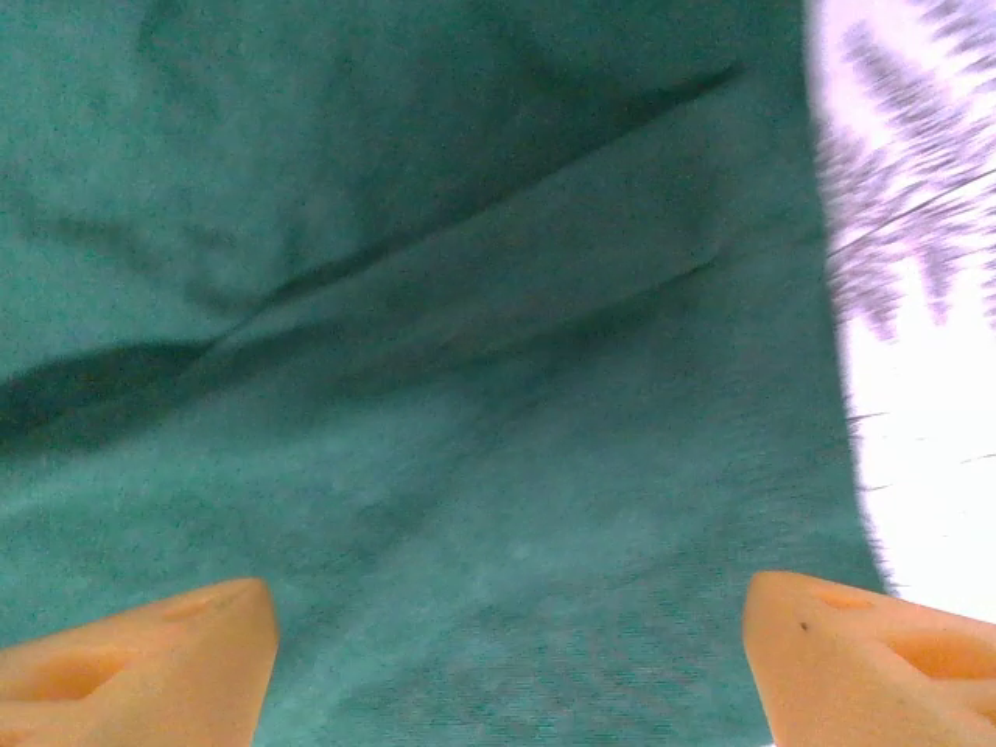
<question>Report the distance the green cloth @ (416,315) lies ahead of the fingertips along the gripper's heading. Answer in a sentence.</question>
<answer>The approach depth from the fingertips to the green cloth is about 6.4 centimeters.</answer>
<question>How far left/right must the TCP travel to sit in line with the green cloth? Answer in a sentence.</question>
<answer>The arm's lateral step to align the jaws with the green cloth is 2.1 centimeters to the left.</answer>
<question>Find the gripper-frame vertical offset from the pointing axis to the green cloth. Answer in a sentence.</question>
<answer>To line the gripper up with the green cloth in its own frame, it must move 2.4 centimeters up.</answer>
